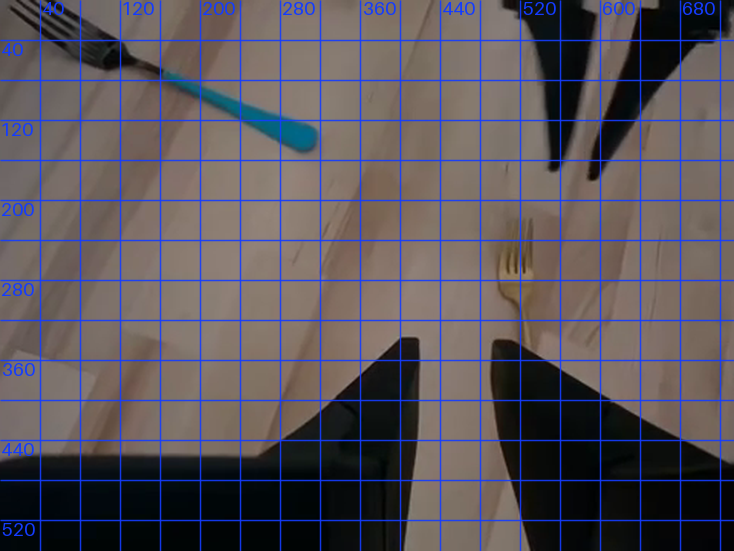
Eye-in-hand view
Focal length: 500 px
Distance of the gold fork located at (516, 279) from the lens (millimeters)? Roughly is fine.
about 310 mm
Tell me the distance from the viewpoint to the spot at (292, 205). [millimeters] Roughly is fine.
about 303 mm
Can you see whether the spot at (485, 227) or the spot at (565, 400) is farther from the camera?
the spot at (485, 227)
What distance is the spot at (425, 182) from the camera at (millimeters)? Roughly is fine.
about 318 mm
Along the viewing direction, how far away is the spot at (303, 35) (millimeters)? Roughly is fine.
about 329 mm
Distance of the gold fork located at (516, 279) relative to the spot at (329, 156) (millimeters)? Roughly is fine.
about 141 mm
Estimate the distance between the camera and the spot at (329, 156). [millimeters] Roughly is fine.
about 313 mm
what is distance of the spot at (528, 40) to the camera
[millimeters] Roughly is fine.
about 352 mm
